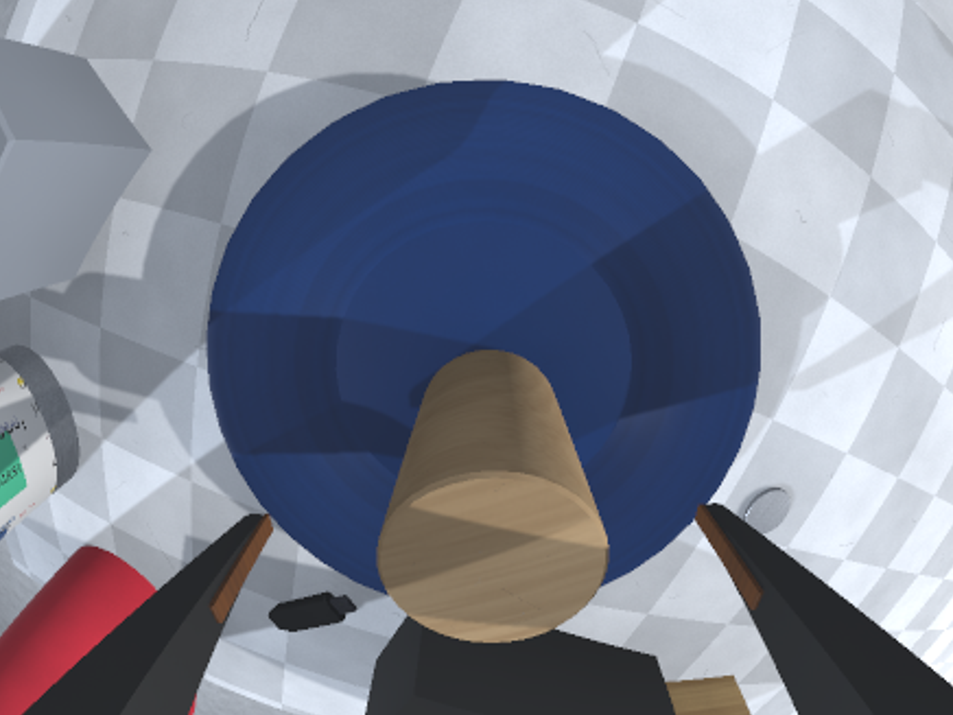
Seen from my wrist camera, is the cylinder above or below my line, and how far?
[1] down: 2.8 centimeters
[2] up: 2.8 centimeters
2
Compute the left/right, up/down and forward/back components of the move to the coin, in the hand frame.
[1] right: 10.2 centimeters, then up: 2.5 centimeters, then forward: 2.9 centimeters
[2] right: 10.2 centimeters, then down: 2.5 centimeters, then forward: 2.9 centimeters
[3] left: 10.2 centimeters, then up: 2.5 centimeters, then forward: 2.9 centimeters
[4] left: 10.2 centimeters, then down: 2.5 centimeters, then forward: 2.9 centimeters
2
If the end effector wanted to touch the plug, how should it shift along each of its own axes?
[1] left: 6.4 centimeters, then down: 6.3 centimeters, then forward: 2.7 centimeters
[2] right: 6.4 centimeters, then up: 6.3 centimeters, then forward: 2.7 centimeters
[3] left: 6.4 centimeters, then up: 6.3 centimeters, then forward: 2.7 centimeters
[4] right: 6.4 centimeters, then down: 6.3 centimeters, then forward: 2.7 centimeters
1
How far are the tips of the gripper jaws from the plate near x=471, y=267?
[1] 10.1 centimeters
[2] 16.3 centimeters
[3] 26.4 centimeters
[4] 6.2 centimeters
4
